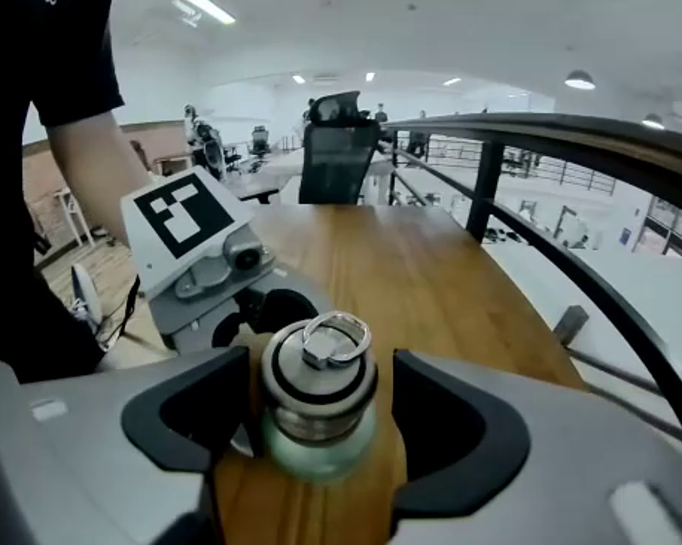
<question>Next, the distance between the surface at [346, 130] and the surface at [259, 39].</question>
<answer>roughly 400 cm</answer>
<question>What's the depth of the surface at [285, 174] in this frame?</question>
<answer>roughly 125 cm</answer>
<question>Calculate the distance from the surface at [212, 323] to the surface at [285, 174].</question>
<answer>roughly 131 cm</answer>
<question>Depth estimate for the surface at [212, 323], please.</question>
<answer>roughly 13 cm</answer>
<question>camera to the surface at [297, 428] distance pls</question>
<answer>roughly 9 cm</answer>
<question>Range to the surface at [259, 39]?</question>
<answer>roughly 253 cm</answer>
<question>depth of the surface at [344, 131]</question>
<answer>roughly 96 cm</answer>
